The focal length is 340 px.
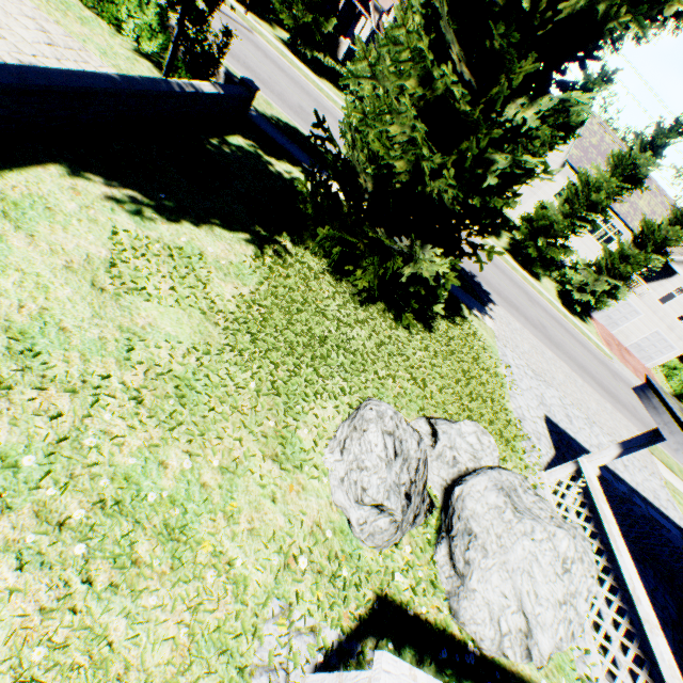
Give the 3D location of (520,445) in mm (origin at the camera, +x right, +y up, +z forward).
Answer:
(4363, -2540, 8336)

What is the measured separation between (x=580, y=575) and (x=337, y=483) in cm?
318

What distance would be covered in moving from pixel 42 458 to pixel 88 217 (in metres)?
3.36

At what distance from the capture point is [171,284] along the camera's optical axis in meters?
4.79

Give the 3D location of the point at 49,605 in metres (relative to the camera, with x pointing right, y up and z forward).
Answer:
(-2.07, -1.88, 2.43)

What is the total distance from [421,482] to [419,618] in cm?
152

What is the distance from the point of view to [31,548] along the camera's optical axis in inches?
99.9

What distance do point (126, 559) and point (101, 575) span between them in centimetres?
18

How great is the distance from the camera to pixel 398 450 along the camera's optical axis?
4.72 metres

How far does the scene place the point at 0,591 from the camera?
2316mm

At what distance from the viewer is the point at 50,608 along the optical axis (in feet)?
7.79

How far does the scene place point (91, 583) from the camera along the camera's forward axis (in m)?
2.61

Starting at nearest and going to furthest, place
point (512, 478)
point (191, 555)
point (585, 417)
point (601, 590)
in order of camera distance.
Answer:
point (191, 555)
point (512, 478)
point (601, 590)
point (585, 417)

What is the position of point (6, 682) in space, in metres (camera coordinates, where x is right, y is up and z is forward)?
(-2.09, -2.13, 2.14)

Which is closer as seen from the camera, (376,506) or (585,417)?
(376,506)

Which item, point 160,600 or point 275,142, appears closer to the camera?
point 160,600

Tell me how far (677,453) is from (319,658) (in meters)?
6.27

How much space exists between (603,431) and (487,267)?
971 centimetres

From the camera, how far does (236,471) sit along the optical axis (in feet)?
12.5

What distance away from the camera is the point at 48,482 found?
2.81 m

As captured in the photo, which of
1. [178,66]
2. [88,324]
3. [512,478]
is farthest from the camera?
[178,66]

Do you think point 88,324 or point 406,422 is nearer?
point 88,324

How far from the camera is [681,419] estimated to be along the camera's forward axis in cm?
573
